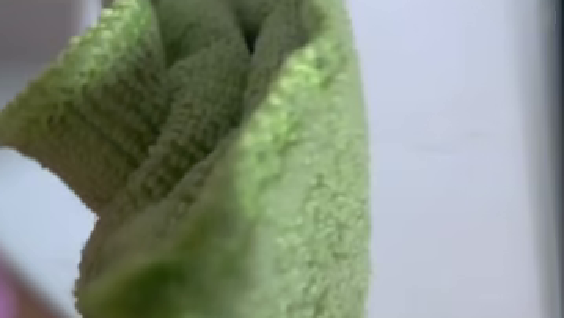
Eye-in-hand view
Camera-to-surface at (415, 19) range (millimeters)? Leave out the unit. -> 287
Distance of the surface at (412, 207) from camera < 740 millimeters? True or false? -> true
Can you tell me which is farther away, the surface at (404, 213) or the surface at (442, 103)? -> surface at (404, 213)
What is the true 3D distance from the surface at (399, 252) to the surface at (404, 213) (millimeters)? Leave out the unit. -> 39
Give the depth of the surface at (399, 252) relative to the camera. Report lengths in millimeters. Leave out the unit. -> 392
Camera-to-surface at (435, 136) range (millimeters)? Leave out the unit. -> 332
